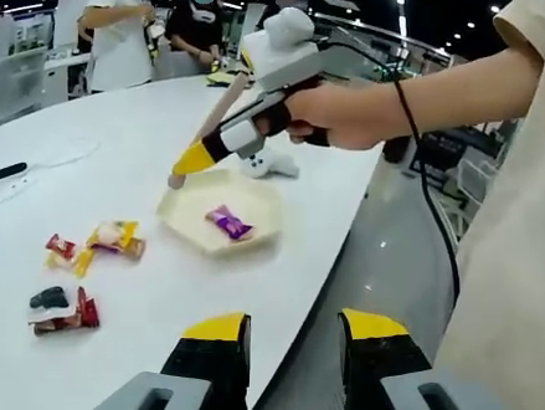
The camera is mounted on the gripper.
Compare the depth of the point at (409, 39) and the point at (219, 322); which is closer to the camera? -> The point at (219, 322)
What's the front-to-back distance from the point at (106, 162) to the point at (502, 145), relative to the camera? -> Approximately 55.4 inches
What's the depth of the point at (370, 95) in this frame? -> Approximately 8.6 inches
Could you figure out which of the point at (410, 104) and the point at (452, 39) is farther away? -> The point at (452, 39)
